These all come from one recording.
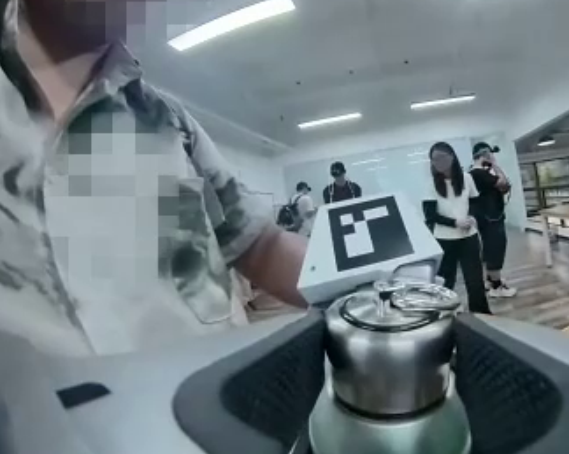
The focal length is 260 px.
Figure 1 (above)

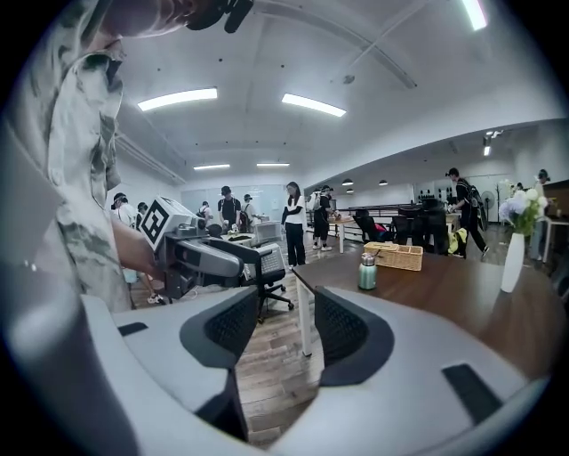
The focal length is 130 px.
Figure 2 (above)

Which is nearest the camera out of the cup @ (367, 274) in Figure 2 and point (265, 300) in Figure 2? I'd say the cup @ (367, 274) in Figure 2.
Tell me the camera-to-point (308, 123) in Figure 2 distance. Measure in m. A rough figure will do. About 3.0 m.
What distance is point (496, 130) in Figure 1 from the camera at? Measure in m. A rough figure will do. That's 3.7 m.
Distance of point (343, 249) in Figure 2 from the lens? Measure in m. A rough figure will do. I'd estimate 3.1 m.
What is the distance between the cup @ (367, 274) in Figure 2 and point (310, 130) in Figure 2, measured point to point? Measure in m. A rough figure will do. Looks like 4.0 m.
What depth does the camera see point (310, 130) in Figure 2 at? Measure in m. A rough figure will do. It's about 3.4 m away.
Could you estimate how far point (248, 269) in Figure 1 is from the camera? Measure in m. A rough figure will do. It's 0.4 m away.
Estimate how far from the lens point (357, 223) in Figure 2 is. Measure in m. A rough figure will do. Estimated at 2.4 m.
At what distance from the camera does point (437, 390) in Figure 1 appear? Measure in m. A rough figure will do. Approximately 0.1 m.
